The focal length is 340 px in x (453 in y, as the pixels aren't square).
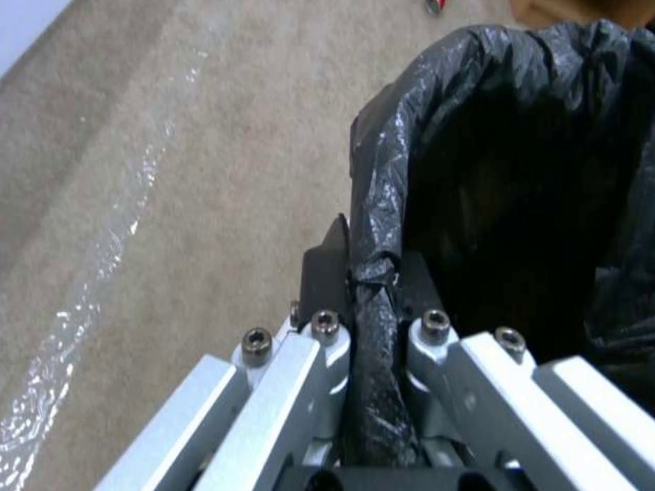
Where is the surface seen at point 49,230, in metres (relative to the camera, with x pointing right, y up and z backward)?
(-0.392, 0.016, -0.478)

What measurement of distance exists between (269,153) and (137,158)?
0.732 feet

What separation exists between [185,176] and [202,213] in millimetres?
62

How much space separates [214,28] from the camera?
0.732 metres

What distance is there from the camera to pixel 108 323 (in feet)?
1.497

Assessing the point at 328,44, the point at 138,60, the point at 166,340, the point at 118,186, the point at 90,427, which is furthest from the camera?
the point at 328,44

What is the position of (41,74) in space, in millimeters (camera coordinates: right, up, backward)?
(-479, 216, -566)

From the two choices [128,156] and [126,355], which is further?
[128,156]

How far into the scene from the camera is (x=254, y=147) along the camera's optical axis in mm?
641

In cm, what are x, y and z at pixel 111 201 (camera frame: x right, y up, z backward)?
(-33.1, 5.1, -52.1)

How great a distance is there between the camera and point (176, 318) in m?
0.485

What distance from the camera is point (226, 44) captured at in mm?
723

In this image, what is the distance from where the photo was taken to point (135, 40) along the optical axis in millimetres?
654

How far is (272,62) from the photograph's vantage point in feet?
2.443

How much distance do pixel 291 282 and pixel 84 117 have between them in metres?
0.401

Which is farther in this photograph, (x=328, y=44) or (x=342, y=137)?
(x=328, y=44)

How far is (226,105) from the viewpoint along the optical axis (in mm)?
659

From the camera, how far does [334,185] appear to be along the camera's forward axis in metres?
0.663

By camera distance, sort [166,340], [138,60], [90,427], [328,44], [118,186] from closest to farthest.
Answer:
[90,427], [166,340], [118,186], [138,60], [328,44]

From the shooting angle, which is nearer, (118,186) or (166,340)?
(166,340)

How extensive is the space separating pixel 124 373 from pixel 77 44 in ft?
1.548

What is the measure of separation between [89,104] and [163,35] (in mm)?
191
